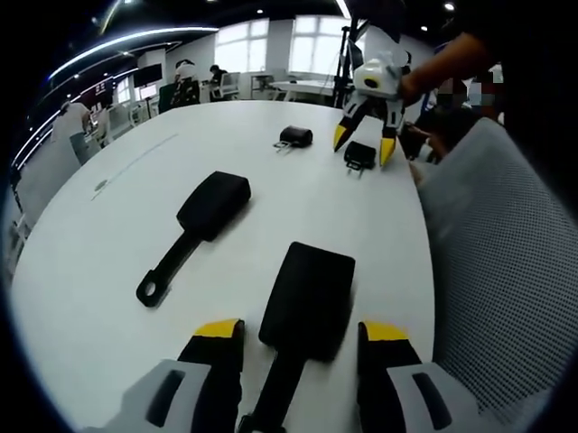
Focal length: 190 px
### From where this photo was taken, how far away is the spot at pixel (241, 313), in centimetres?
12.5

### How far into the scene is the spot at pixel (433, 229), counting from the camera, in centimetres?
20.9

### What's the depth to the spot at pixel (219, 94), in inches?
109.1

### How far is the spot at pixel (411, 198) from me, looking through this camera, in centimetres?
23.3

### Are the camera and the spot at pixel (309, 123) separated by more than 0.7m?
no

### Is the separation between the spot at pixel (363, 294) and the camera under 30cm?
yes

